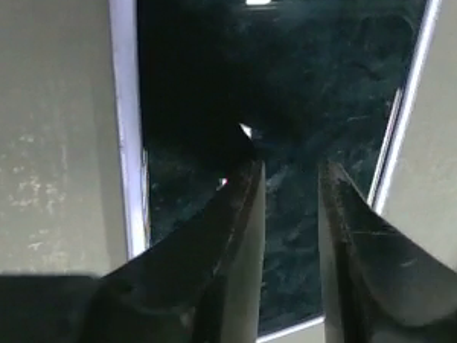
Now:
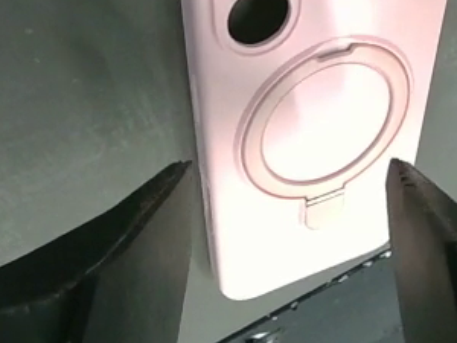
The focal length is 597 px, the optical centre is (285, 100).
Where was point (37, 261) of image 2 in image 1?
on the gripper
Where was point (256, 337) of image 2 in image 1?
out of view
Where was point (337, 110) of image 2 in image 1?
out of view
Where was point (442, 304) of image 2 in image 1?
on the gripper
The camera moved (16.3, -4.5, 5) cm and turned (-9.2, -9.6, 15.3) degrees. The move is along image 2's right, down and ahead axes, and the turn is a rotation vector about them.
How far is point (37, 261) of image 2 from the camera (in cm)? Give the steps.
Match in image 1: it moves with the camera, so can't triangulate
Depth ≈ 8.6 cm
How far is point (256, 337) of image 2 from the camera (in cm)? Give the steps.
Match in image 1: out of view, so can't triangulate
Depth ≈ 25.2 cm
